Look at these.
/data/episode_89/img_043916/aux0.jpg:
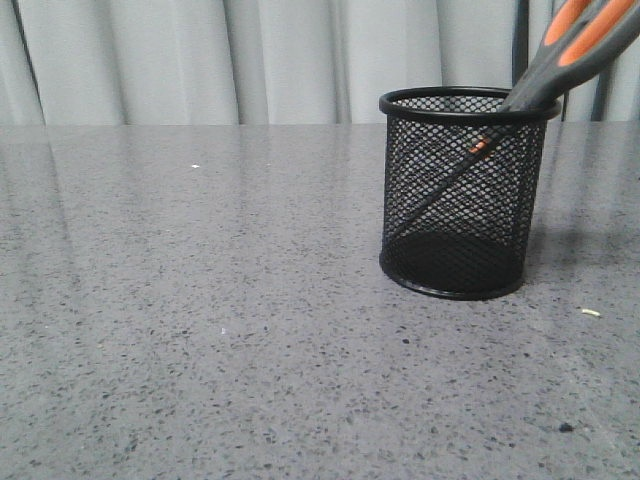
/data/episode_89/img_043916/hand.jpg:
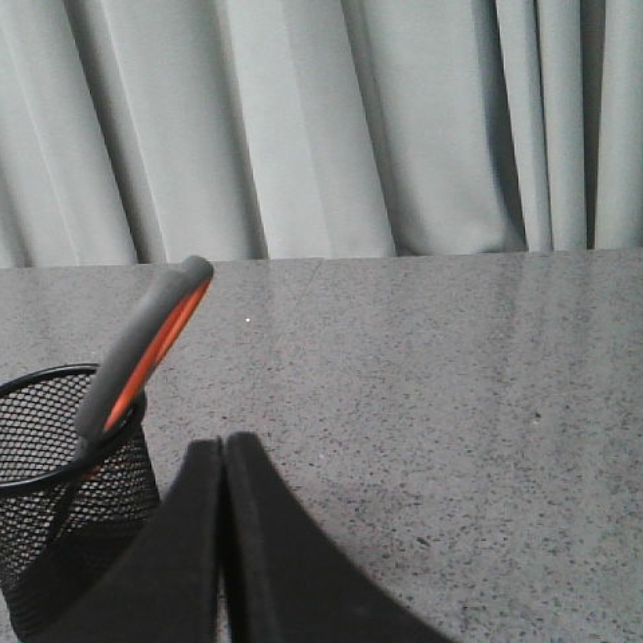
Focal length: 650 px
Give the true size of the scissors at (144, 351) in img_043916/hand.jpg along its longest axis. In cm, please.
7.1 centimeters

